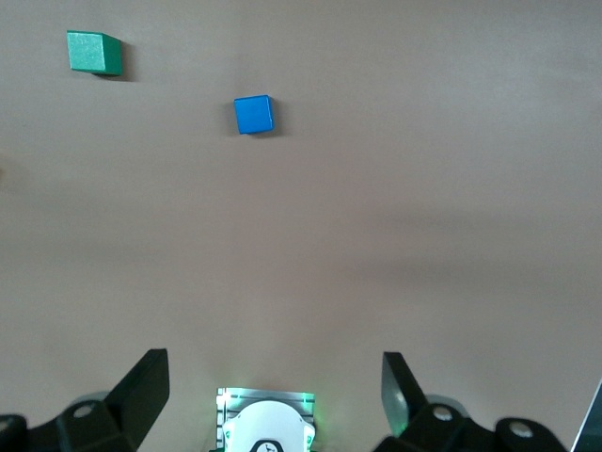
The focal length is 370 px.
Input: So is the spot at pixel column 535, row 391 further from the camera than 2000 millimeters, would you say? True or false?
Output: False.
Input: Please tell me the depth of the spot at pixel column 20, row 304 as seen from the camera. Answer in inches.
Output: 26.2 inches.
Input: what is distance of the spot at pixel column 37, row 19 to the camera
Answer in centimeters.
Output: 52.8 centimeters.
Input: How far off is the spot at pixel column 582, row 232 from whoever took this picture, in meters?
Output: 0.636 meters.
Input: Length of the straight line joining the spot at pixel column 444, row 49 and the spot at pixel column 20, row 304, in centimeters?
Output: 85.2 centimeters.
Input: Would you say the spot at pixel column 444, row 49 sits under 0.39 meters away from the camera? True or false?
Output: False.
